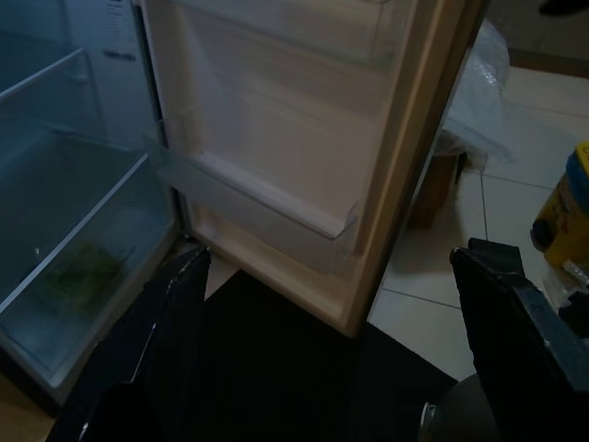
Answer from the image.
point-to-point distance the blue lid at (581, 181)–the surface at (71, 52):
1182 mm
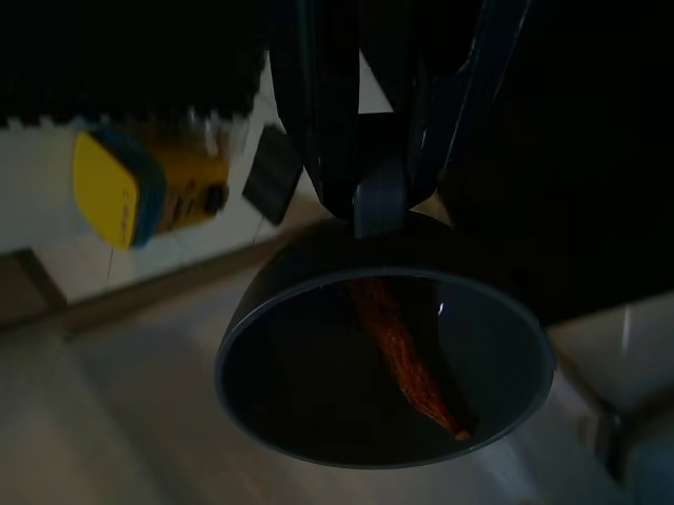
point-to-point distance the surface at (419, 266)–the surface at (383, 241):
12 mm
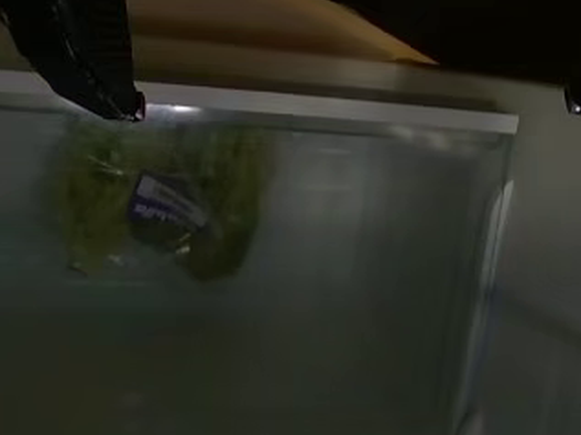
point-to-point distance the surface at (208, 243)–the surface at (286, 177):
80 mm
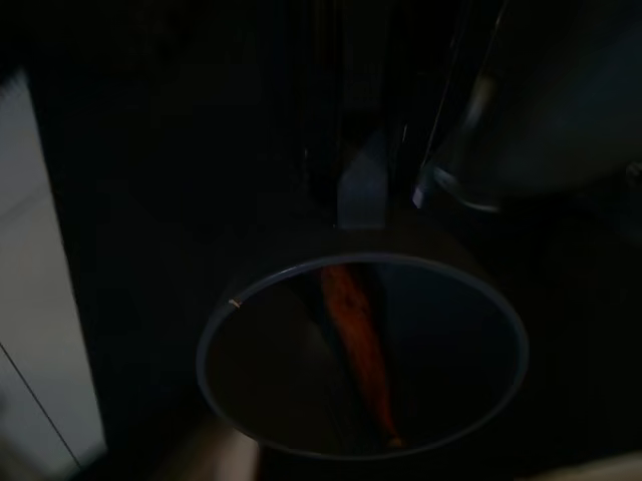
point-to-point distance the surface at (270, 433)–the surface at (87, 377):
706 mm
